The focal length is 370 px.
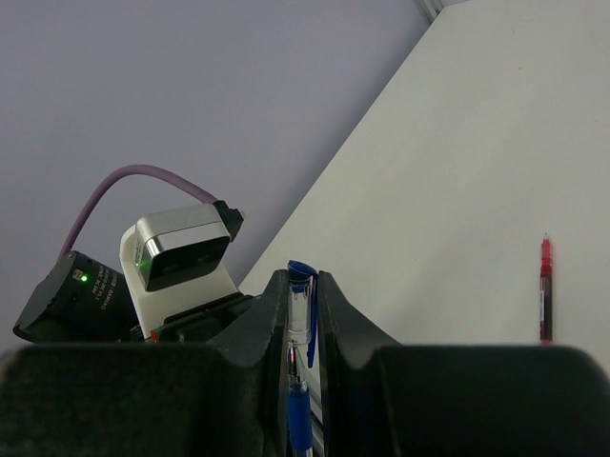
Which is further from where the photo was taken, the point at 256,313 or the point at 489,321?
the point at 489,321

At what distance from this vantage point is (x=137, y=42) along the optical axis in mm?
540

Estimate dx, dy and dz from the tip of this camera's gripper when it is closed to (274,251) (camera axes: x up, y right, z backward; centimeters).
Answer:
(-1.6, -6.0, -53.7)

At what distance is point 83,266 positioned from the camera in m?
0.235

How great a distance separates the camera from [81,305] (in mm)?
225

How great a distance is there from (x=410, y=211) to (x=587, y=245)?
0.702 feet

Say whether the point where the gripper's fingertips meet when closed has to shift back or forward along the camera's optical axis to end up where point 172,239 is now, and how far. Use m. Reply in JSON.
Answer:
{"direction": "forward", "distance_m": 0.027}

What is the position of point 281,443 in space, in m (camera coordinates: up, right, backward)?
(-0.050, -0.007, -0.089)

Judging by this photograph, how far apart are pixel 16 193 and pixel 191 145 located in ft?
0.842

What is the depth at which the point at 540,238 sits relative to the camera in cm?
38.0

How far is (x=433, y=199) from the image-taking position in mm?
503

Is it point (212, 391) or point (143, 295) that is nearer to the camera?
point (212, 391)

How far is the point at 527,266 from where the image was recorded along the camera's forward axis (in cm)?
37.5

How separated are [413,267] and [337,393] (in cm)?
43.4

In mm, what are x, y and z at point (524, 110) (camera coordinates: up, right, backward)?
(158, 280, -479)

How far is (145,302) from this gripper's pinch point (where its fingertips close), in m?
0.097

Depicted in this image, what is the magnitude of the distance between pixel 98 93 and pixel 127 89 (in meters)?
0.040

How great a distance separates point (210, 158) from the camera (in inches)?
25.41

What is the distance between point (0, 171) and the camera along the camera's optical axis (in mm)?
511

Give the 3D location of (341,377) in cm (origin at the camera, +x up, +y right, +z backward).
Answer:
(-1.8, 0.4, -4.7)

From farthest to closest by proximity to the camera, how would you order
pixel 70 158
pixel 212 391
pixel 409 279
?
pixel 70 158
pixel 409 279
pixel 212 391

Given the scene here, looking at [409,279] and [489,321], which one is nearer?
[489,321]

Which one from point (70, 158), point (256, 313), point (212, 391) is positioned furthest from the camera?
point (70, 158)

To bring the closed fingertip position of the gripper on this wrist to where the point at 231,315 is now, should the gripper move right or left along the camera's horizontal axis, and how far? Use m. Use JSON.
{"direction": "left", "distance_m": 0.041}

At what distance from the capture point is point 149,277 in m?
0.181

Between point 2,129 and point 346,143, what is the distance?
53.5 centimetres

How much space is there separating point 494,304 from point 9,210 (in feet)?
2.112
